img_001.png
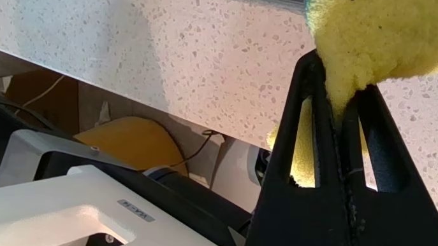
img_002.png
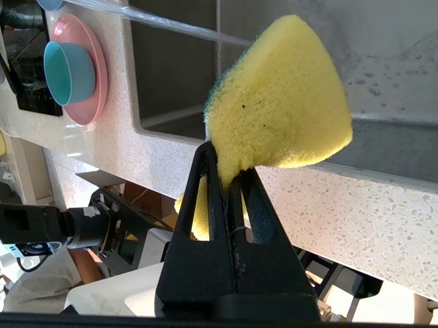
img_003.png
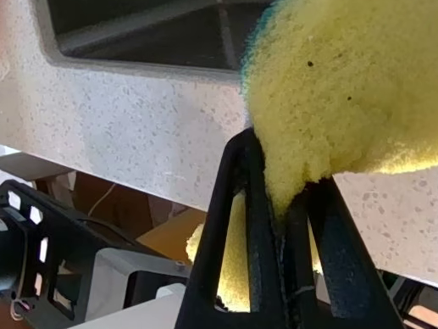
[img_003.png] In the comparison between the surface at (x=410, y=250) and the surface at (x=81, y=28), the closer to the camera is the surface at (x=410, y=250).
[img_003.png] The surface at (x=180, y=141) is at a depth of 39 cm.
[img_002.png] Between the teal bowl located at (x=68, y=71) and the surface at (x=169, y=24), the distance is 19 cm.
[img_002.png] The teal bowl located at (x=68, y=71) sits 48 cm from the camera.
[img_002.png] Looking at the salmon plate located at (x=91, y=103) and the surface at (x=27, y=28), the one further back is the surface at (x=27, y=28).
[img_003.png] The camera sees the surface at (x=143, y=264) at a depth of 53 cm.
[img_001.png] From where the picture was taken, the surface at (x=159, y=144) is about 155 cm away.
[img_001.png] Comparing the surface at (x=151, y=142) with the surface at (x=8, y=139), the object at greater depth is the surface at (x=151, y=142).
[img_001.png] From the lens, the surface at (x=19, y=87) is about 162 cm away.
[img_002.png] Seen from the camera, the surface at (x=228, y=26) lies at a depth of 59 cm.
